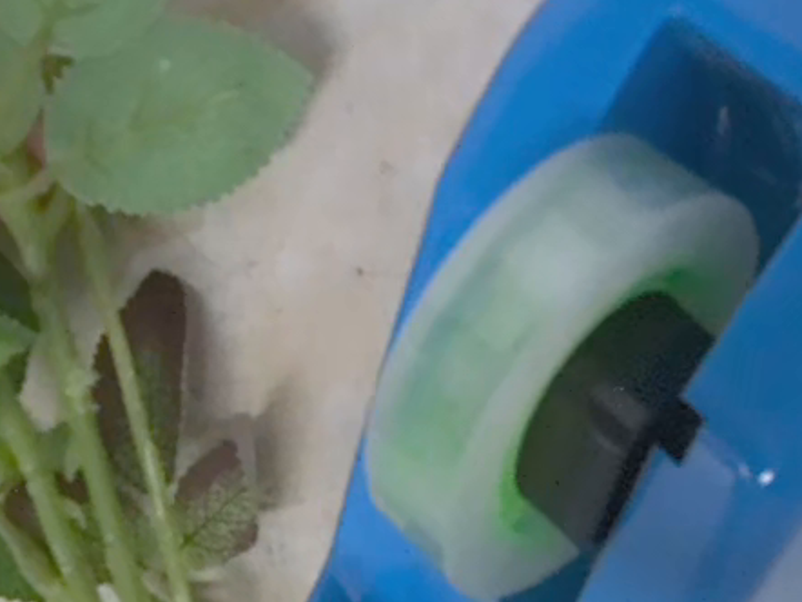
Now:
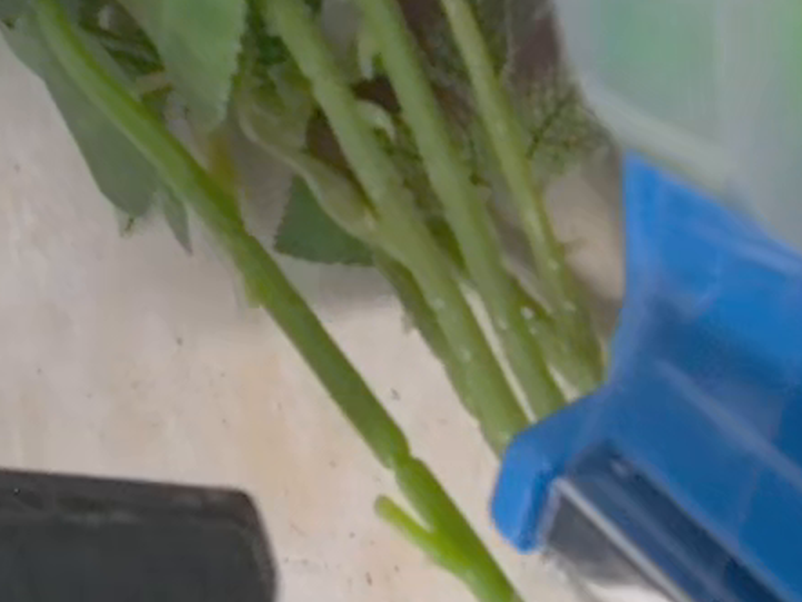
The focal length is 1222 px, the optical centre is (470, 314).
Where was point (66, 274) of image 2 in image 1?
out of view
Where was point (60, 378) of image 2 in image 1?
out of view
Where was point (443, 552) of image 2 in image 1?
out of view
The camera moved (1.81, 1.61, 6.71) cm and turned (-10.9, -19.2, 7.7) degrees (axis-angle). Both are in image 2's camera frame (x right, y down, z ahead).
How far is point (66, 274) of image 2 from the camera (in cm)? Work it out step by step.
Same point in image 1: out of view, so can't triangulate
Depth ~ 28.7 cm
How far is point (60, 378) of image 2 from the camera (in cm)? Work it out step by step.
Same point in image 1: out of view, so can't triangulate
Depth ~ 30.4 cm
